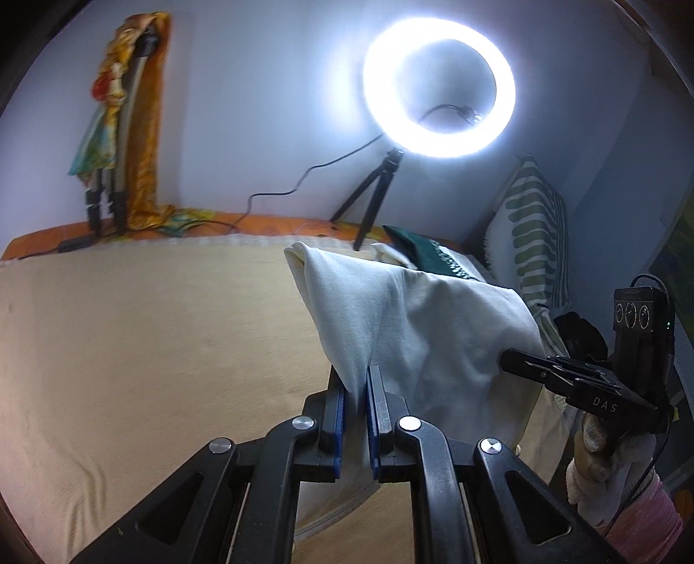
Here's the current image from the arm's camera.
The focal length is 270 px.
Now find how far the beige bed cover @ column 152, row 347 is from the spot at pixel column 306, row 149.

about 38 centimetres

Along the viewing direction, how far away is the spot at pixel column 156, row 204?

about 31 centimetres

